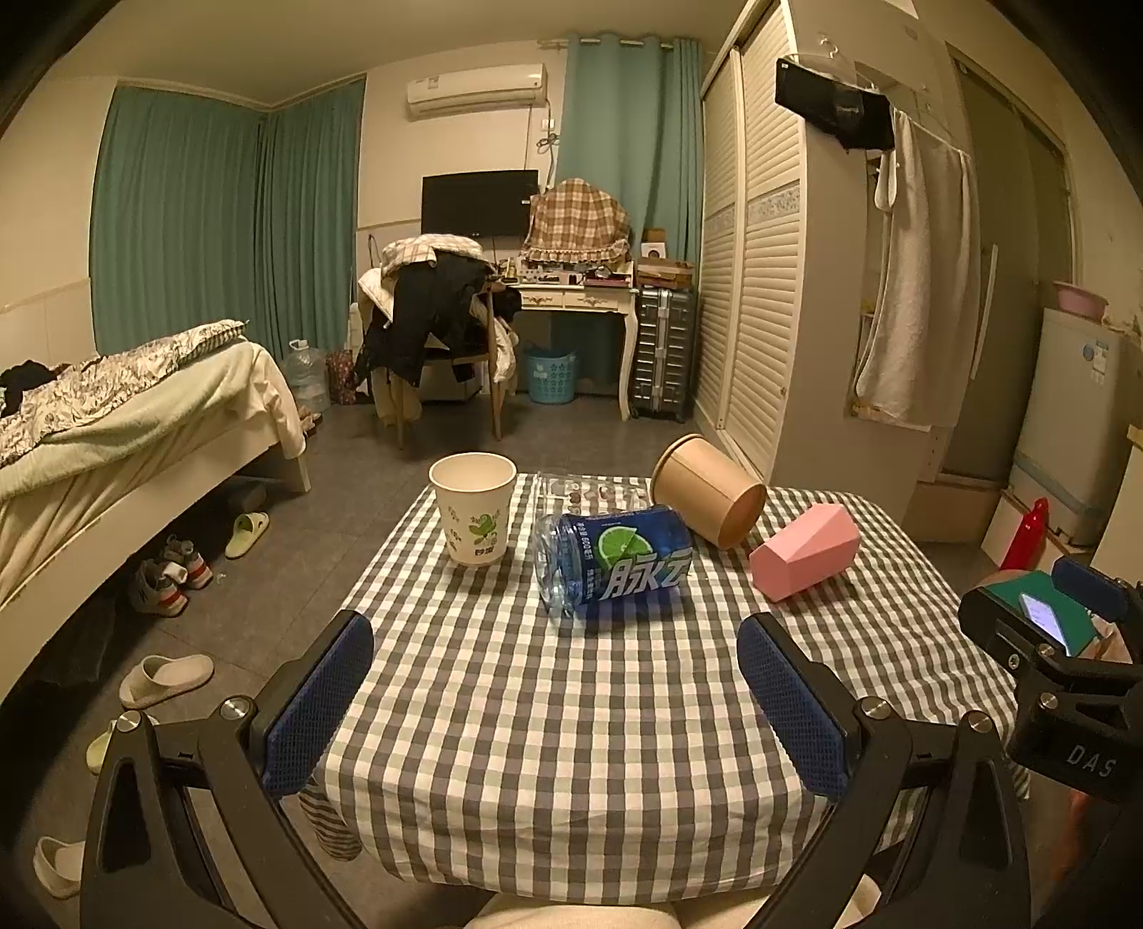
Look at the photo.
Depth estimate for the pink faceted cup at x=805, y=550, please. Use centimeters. 30.7 cm.
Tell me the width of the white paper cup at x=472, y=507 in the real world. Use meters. 0.058 m.
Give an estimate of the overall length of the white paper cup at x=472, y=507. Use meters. 0.098 m.
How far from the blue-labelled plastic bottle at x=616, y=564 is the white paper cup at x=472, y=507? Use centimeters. 11.7 cm.
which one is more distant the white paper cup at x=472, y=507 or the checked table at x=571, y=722 The white paper cup.
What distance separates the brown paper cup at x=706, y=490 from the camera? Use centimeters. 37.2 cm.
